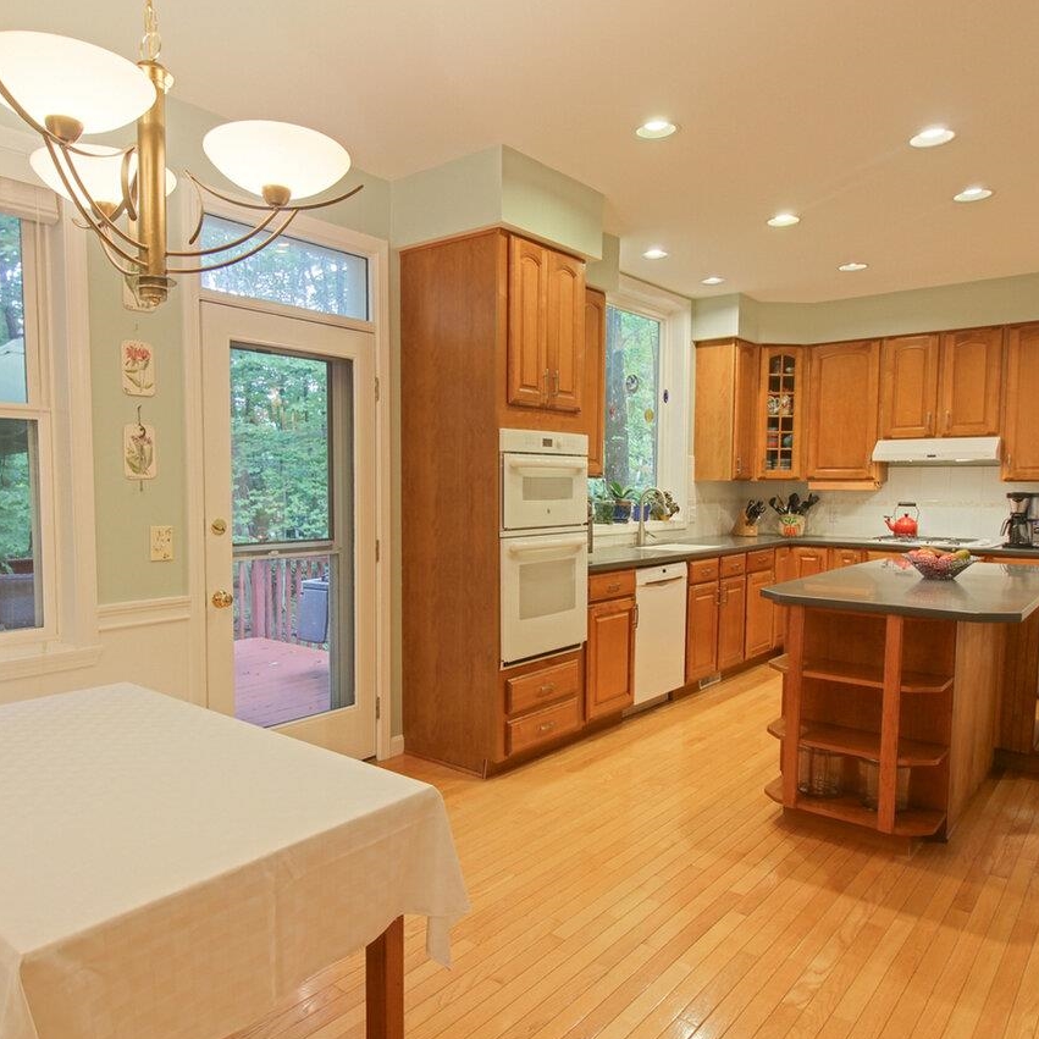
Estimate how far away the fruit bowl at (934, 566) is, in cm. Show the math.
Edge pixels: (902, 556), (976, 561)
Actual size ≈ 32.2 cm
Apparent size = √((976 − 902)² + (561 − 556)²) = 74 px
Focal length ≈ 830 px
Distance from the camera = focal length × actual size / apparent size = 830 × 32.2 / 74 = 361.2 cm
